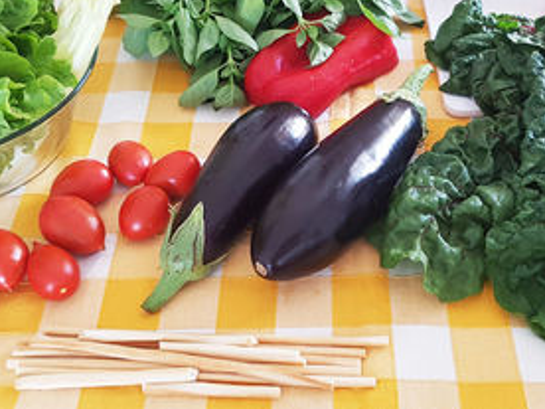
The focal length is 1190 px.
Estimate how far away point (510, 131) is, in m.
1.042
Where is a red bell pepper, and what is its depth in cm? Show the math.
Position in the image: (322, 78)
Opposite edges: (245, 89), (395, 48)
Span in the image = sqrt((395 - 245)^2 + (89 - 48)^2) = 156 px
Real span ≈ 15.1 cm
Distance from the camera = focal length * real span / span in the image = 1190 * 15.1 / 156 = 115.2 cm
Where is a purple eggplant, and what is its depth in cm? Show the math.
Position in the image: (340, 186)
Opposite edges: (261, 275), (429, 66)
Span in the image = sqrt((429 - 261)^2 + (275 - 66)^2) = 268 px
Real span ≈ 22.7 cm
Distance from the camera = focal length * real span / span in the image = 1190 * 22.7 / 268 = 100.8 cm
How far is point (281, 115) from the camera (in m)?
1.057
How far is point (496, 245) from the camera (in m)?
0.984
